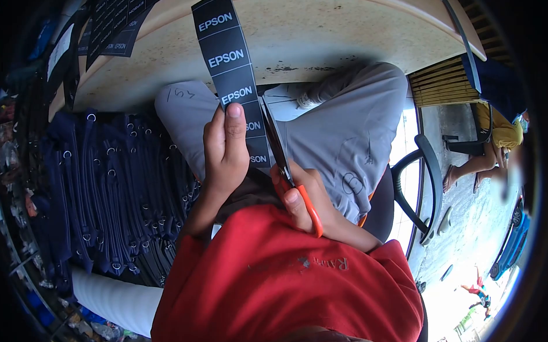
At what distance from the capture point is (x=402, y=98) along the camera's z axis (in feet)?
1.09

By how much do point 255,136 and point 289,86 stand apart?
2.495 feet

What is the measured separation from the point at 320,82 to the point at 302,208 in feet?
1.95

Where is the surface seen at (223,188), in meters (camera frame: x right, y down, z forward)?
(-0.062, 0.022, 0.215)

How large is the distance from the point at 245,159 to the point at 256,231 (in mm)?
143

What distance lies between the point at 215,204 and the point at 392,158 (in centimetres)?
104.9

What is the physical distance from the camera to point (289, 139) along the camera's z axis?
37.3 cm

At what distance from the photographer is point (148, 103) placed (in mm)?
498

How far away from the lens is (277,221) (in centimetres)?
29.9

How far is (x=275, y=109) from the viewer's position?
2.778 feet

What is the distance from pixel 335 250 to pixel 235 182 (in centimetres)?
19.6

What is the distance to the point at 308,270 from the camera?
0.702ft

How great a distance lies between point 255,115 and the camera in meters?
0.18

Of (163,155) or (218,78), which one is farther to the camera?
(163,155)

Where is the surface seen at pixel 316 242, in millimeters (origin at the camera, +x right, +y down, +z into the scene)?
(72, 119, 278)

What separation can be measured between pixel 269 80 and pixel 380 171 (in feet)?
1.71

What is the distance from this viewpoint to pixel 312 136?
14.39 inches

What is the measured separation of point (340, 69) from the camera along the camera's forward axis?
0.51 meters

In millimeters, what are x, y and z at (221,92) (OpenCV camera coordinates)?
(-48, -74, 151)
